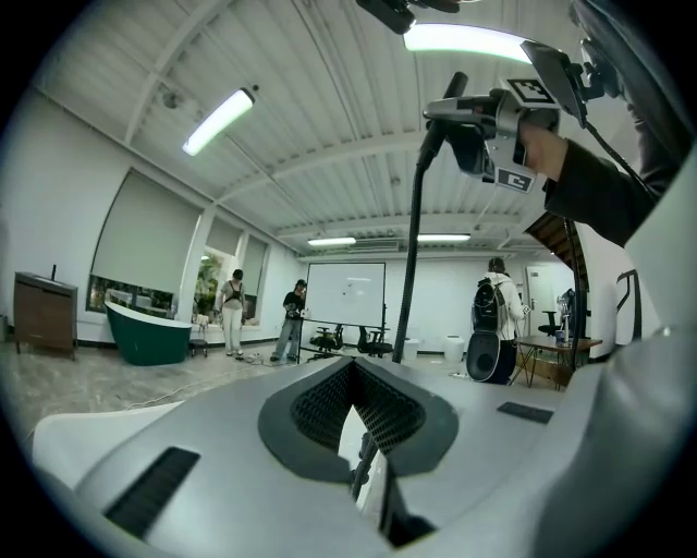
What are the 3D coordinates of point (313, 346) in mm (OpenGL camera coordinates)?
(-644, -1229, -2762)

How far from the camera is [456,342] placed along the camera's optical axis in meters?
2.951

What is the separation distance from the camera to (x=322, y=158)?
64.23 inches

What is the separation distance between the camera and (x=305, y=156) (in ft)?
5.683

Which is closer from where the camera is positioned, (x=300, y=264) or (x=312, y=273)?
(x=312, y=273)

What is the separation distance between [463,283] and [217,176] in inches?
216.50

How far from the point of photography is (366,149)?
147.7cm

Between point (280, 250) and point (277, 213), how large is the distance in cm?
140.6

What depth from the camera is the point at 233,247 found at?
3073 mm

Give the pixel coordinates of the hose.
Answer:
(412,252)

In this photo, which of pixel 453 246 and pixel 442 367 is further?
pixel 453 246

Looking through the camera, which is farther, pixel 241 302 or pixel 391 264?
pixel 391 264

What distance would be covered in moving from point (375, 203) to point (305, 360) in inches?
119.45

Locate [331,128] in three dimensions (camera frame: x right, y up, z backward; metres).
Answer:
(-0.188, 1.591, -1.388)

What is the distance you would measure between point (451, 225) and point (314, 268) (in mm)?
2538

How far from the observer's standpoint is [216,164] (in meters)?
1.727

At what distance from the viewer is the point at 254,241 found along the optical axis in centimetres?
358.3

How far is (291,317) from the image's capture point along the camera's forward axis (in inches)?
108.83
